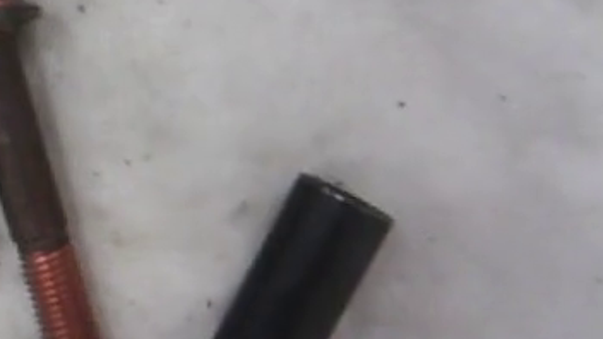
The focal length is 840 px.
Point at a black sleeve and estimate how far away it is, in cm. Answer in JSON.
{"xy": [302, 283], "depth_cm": 13.7}
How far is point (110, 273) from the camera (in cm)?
15.0
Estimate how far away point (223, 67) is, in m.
0.146
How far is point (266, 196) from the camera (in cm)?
14.9
